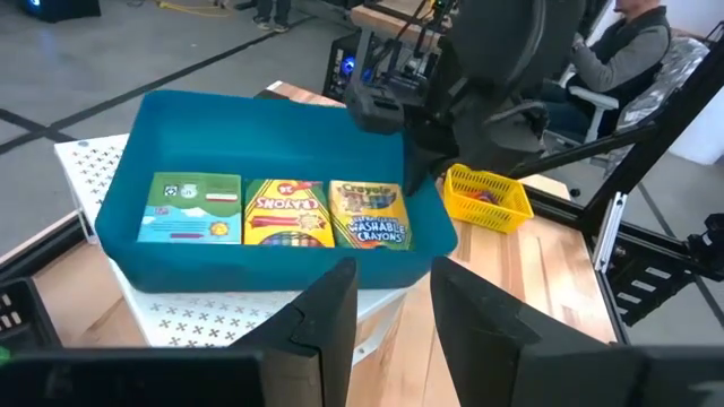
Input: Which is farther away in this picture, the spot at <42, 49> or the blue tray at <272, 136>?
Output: the spot at <42, 49>
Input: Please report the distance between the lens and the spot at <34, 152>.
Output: 171.8 centimeters
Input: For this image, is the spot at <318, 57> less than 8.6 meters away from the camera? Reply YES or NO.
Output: YES
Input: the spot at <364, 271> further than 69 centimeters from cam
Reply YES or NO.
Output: NO
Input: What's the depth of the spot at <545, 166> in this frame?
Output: 69.5 centimeters
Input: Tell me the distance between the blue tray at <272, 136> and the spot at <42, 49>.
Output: 313.8 centimeters
